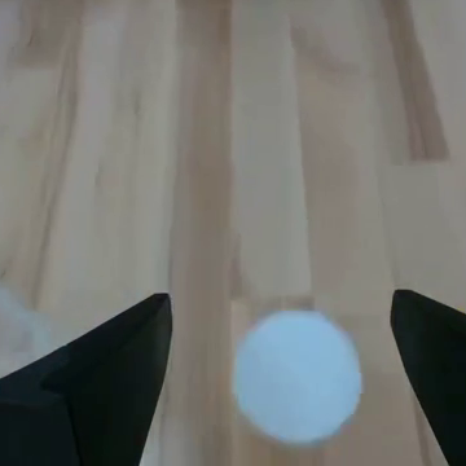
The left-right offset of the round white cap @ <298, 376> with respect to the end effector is 1.0 centimetres to the right.
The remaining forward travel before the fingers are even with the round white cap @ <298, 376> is 2.4 centimetres.
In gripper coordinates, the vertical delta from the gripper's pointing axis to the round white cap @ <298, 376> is 3.9 centimetres down.
